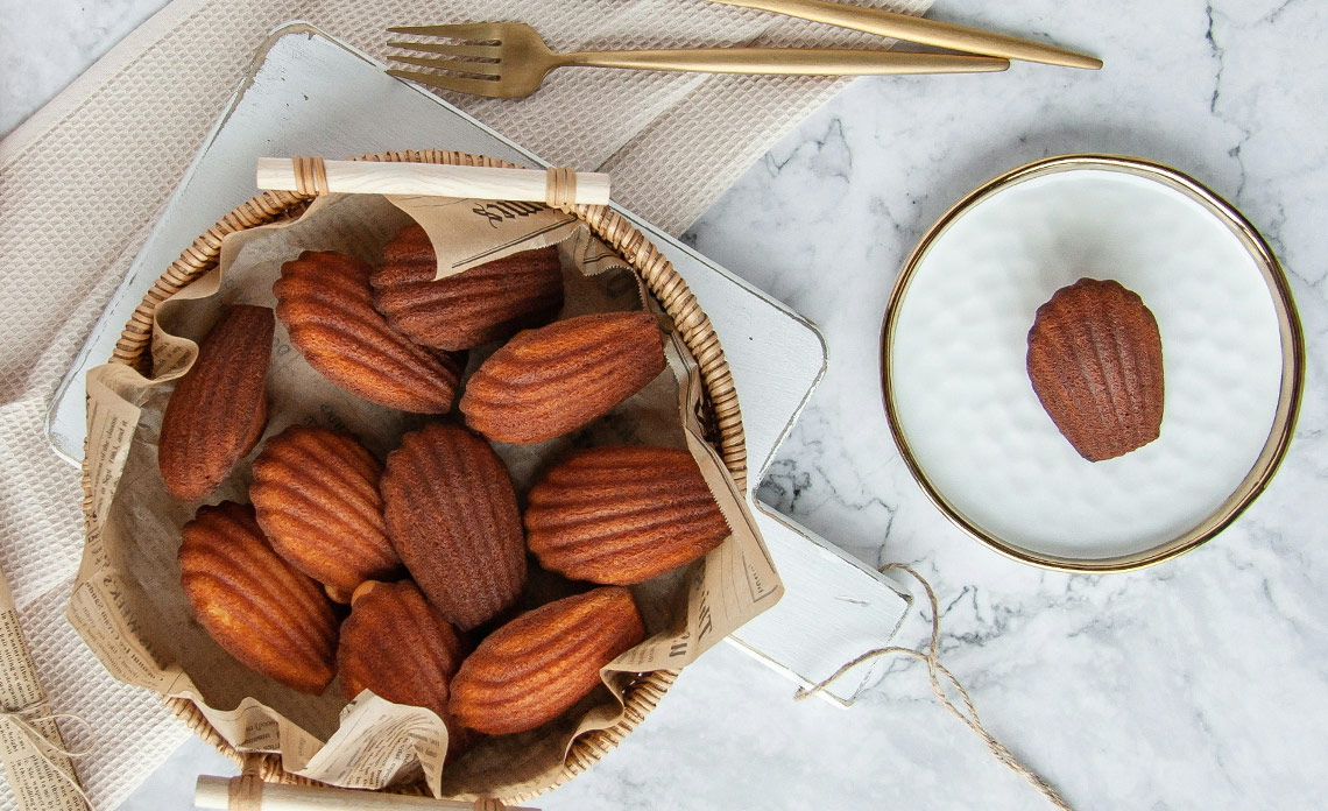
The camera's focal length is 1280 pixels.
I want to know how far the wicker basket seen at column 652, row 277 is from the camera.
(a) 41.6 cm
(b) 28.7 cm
(a) 41.6 cm
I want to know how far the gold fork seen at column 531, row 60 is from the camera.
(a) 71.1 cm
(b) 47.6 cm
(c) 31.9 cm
(b) 47.6 cm
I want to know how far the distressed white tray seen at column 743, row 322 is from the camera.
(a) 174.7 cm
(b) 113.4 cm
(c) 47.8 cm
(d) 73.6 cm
(c) 47.8 cm
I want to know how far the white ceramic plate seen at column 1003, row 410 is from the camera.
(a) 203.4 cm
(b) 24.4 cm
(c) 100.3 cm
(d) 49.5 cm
(d) 49.5 cm
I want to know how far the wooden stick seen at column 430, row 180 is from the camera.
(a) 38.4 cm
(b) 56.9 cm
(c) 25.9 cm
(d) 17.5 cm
(a) 38.4 cm
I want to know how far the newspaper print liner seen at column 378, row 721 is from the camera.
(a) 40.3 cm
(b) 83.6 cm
(a) 40.3 cm
